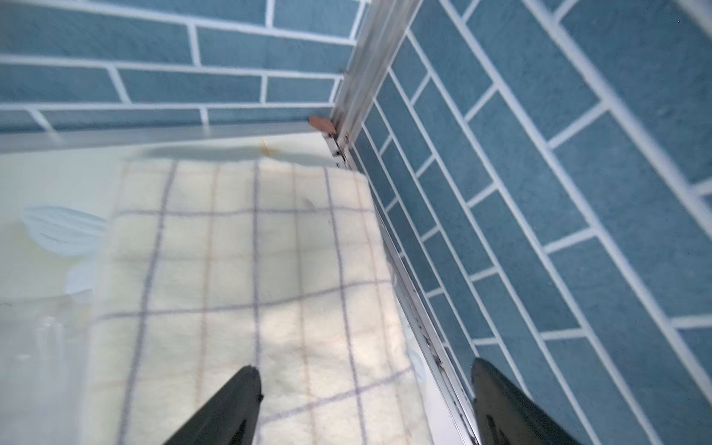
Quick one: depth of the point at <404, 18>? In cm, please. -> Approx. 24.6 cm.
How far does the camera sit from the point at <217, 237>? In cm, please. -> Approx. 19.7 cm.
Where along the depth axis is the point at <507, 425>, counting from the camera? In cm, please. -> Approx. 7.1 cm.
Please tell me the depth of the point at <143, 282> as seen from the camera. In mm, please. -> Approx. 170 mm.
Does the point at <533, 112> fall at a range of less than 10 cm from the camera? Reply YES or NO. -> NO.
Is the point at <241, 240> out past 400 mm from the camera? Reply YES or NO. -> NO.
